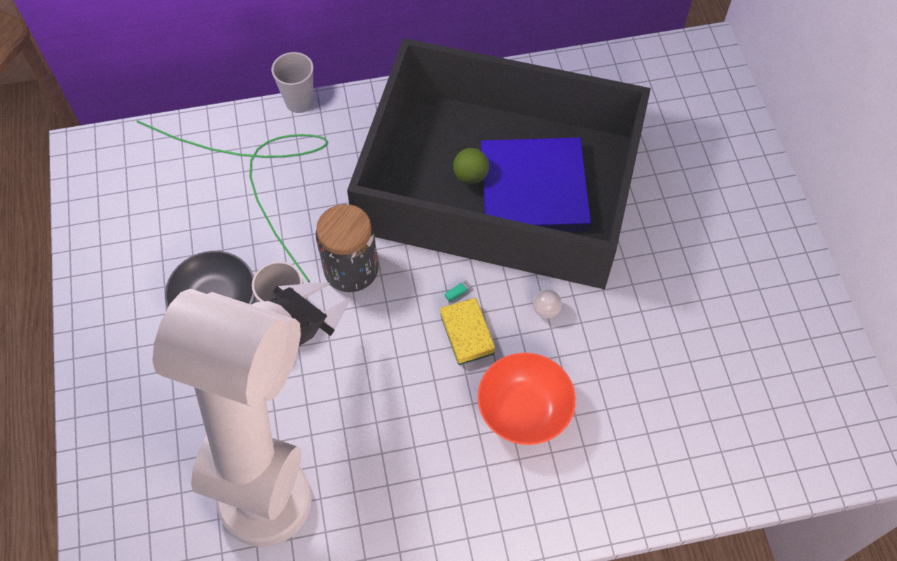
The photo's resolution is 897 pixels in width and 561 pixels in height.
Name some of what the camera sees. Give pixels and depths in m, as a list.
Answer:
- bowl (526, 398): 1.442 m
- jar (347, 247): 1.416 m

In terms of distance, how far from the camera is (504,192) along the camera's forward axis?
1578 mm

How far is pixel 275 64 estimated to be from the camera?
5.347 feet

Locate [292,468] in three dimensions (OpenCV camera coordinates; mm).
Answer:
(-195, 235, 1253)

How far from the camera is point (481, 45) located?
1.97 metres

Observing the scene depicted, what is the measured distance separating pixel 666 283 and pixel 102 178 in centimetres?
91.3

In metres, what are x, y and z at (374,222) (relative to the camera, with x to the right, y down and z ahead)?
(-0.113, -0.088, 1.533)

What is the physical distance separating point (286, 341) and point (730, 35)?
1062mm

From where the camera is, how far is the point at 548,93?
1.62 metres

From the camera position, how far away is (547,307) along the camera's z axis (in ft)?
4.83

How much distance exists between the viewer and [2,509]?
207.6 centimetres

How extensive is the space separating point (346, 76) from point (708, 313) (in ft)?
2.86

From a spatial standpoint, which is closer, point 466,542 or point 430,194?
point 466,542

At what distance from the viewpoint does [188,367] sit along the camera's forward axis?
1.00 meters

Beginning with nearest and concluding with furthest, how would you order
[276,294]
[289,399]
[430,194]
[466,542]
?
[276,294]
[466,542]
[289,399]
[430,194]

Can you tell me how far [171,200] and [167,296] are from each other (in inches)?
7.36

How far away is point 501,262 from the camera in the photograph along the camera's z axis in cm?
153.9

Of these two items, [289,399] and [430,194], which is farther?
[430,194]
